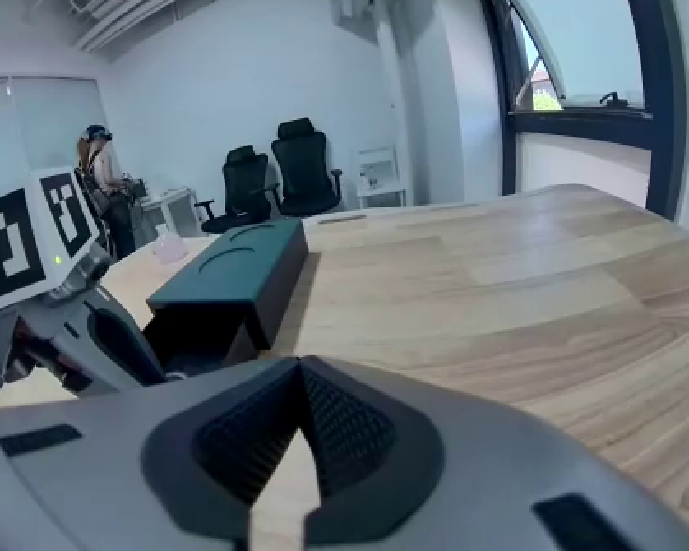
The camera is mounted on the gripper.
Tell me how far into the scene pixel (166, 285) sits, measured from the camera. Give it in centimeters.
Around 27 centimeters.
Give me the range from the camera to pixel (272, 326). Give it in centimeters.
Around 27 centimeters.
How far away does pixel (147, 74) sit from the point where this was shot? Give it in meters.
Around 1.65 meters.
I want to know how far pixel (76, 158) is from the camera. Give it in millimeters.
Around 1467 millimeters.
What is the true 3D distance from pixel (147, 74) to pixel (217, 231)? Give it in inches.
Around 84 inches.
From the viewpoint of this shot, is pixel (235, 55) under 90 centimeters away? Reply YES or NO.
NO.
